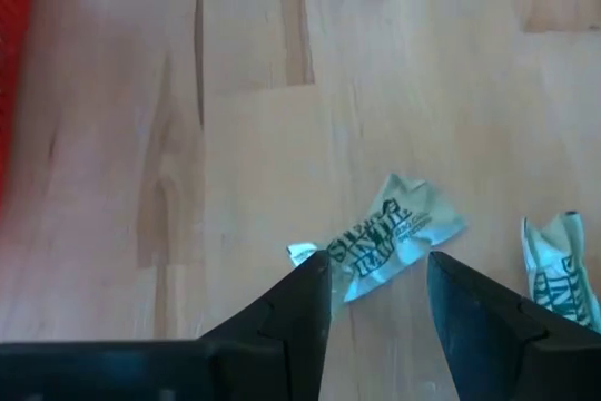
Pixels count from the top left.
[INFO] end effector lateral offset to the red basket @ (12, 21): left 14.0 cm
[INFO] Camera frame vertical offset sign from the gripper's centerline for the red basket: up
[INFO] the red basket observed depth: 13.9 cm
